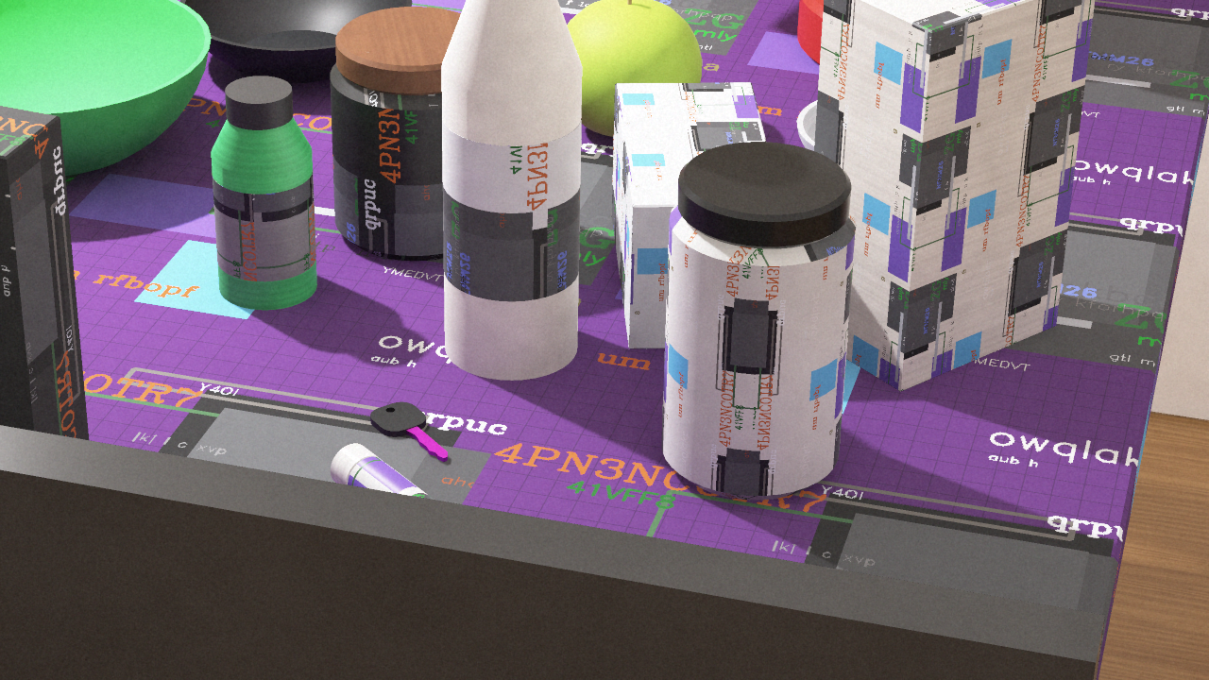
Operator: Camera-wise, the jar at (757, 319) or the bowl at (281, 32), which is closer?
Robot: jar
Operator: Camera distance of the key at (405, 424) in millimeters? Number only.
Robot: 1155
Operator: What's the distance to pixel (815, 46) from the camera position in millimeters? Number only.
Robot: 1486
